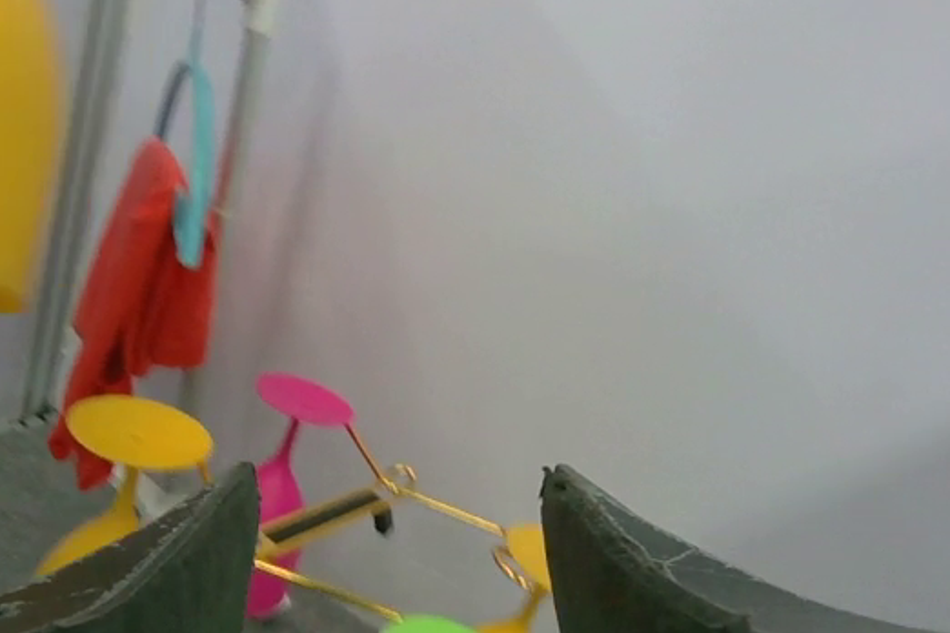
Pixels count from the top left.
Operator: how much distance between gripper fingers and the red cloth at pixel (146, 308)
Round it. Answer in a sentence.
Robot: I estimate 41 centimetres.
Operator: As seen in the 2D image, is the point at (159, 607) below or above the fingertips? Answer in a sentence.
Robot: In the 2D image, the point at (159, 607) is below the fingertips.
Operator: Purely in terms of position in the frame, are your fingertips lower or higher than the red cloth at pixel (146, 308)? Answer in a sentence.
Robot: In the frame, the fingertips appear lower than the red cloth at pixel (146, 308).
